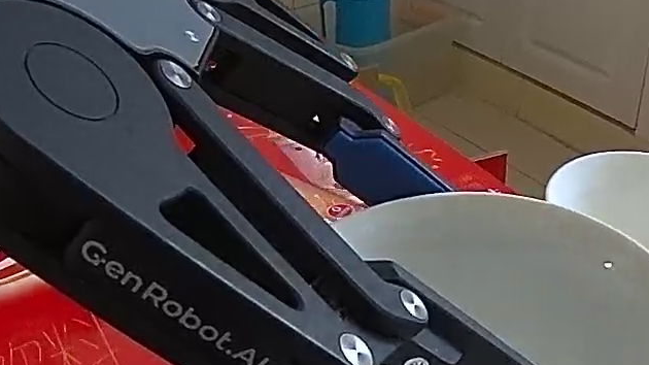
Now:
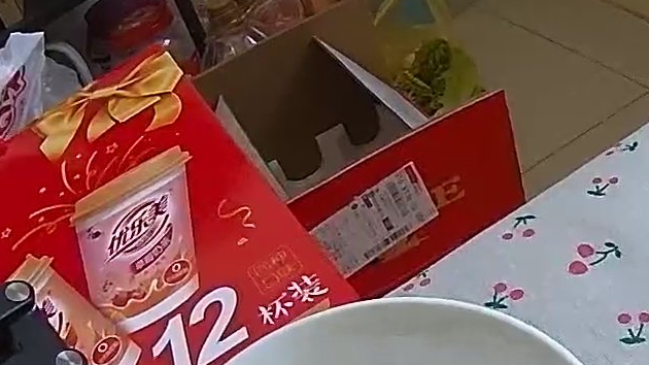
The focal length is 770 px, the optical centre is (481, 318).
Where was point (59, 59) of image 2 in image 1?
hidden
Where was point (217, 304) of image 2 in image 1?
hidden
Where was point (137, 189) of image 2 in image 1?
hidden
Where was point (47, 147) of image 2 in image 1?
hidden
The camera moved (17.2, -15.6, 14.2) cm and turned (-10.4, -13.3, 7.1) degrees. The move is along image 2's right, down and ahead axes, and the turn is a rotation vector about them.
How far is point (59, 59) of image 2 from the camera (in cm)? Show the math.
Match in image 1: hidden, so can't triangulate
Depth ≈ 92.3 cm
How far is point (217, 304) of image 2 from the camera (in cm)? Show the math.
Match in image 1: hidden, so can't triangulate
Depth ≈ 31.0 cm
